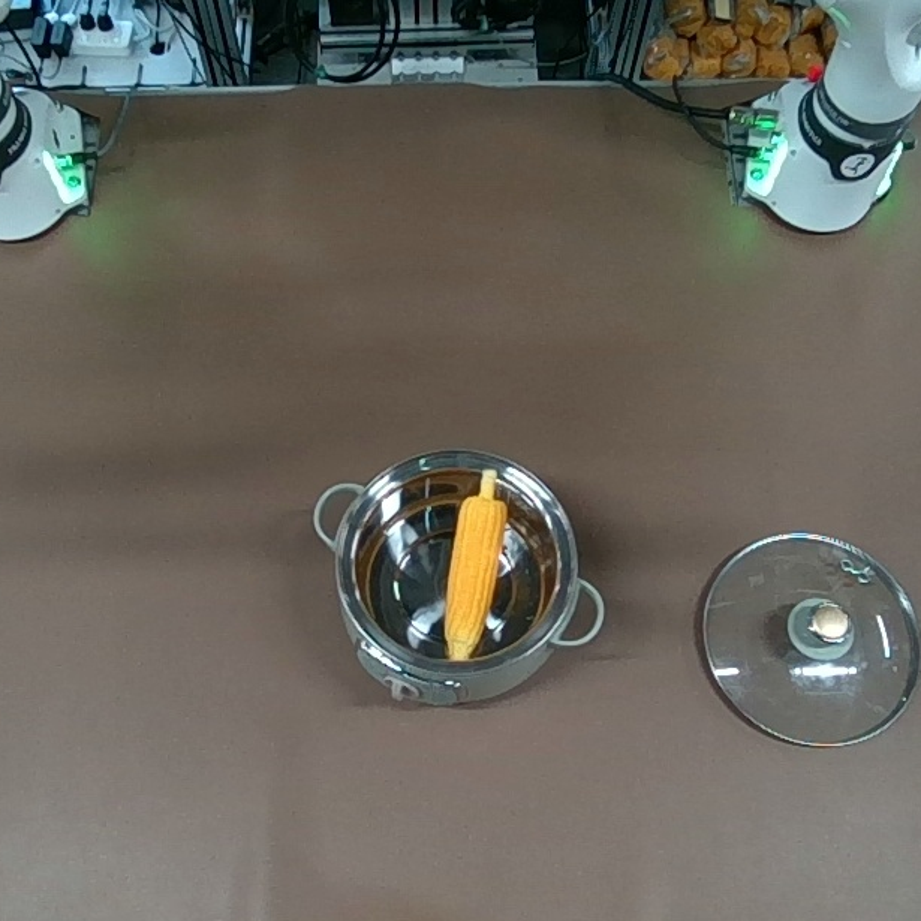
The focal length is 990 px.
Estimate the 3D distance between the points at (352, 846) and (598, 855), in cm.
25.0
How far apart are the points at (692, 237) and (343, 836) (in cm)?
85.1
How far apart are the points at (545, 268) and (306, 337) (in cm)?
31.5
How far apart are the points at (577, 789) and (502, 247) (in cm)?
67.3
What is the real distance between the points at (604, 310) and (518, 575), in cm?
38.5
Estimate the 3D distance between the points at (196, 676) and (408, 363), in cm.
45.0
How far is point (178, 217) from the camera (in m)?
1.28
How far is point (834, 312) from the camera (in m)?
1.22
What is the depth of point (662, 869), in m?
1.00
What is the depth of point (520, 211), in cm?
126.6
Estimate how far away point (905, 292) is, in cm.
122.4
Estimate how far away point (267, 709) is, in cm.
106.0
